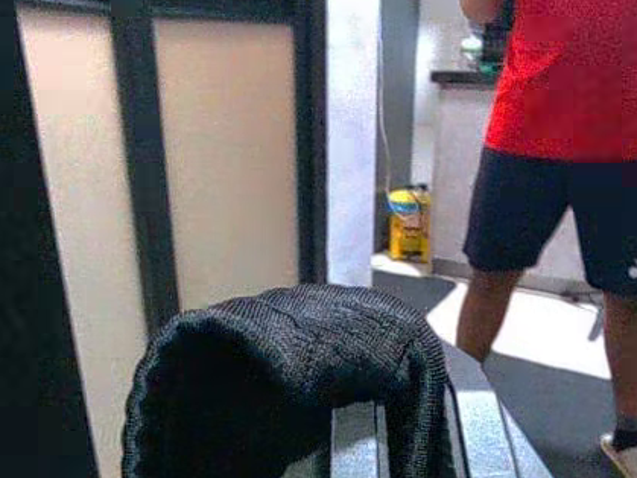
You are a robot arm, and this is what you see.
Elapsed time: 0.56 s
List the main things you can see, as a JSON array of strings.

["black textured fabric item", "dark-framed beige panels", "person in a red top and dark shorts", "yellow container", "counter", "dark floor mat"]

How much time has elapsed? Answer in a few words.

0.56 s

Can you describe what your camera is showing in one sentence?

A black textured fabric item is close to the camera beside dark-framed beige panels, while someone in a red top and dark shorts stands in the room behind.

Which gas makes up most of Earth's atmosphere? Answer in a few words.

Nitrogen

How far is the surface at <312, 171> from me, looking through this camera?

Around 1103 mm

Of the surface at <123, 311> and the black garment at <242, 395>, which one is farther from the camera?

The surface at <123, 311>

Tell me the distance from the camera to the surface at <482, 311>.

Around 1346 mm

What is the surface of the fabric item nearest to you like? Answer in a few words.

Woven, ribbed texture

